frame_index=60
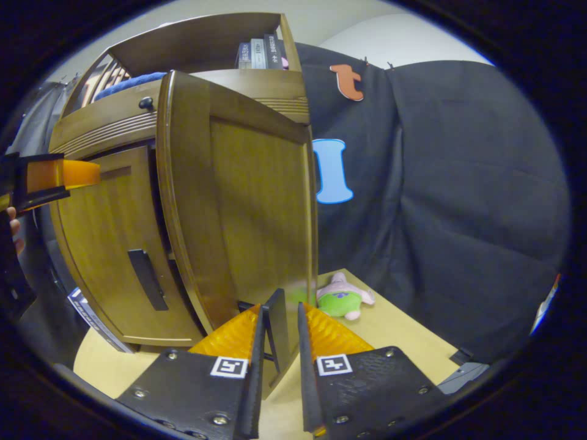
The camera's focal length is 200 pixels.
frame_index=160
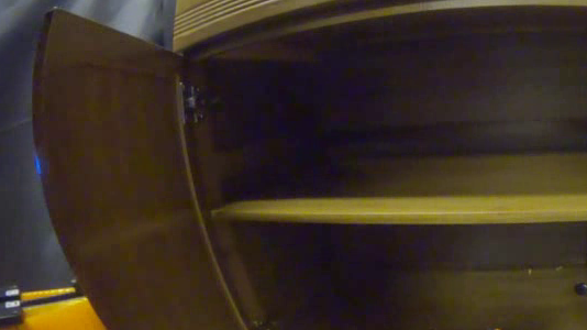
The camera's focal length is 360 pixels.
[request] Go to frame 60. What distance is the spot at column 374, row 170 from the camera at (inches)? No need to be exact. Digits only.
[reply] 35
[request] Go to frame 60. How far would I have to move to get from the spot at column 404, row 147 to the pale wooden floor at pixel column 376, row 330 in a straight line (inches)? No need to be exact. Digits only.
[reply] 38
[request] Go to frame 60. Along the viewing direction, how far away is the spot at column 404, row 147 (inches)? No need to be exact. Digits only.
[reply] 34
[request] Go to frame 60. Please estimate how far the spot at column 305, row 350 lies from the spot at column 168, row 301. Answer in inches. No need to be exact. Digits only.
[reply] 14
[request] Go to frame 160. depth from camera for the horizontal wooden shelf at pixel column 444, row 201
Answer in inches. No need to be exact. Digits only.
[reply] 13
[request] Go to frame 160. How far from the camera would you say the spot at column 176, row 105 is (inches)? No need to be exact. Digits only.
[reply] 16
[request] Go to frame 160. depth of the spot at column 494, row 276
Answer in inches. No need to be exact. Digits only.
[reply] 22
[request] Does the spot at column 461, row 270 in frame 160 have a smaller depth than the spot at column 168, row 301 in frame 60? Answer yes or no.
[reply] no
